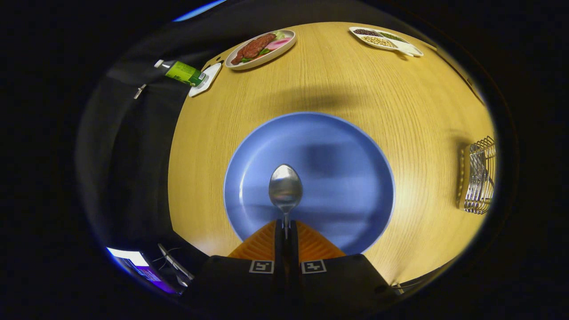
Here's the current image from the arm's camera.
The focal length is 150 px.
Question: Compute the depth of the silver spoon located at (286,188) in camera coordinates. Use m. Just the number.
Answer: 0.158

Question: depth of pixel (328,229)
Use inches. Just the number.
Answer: 6.1

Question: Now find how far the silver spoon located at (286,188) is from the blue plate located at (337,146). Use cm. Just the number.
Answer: 7.9

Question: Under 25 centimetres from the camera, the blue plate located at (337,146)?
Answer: Yes.

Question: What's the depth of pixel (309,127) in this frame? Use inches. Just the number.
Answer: 6.6

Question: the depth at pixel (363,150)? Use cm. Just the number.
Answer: 13.9

